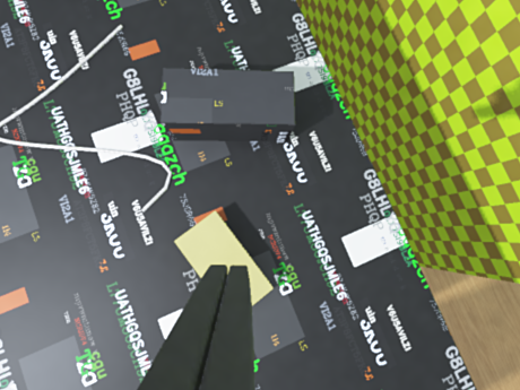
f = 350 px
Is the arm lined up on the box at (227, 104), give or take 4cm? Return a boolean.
false
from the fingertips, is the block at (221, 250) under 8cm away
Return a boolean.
false
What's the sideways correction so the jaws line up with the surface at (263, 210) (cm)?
right 1.3cm
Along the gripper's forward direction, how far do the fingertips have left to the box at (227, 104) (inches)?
7.4in
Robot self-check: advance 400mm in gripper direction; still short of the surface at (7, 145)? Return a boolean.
false
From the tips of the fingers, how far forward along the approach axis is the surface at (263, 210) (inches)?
8.6in
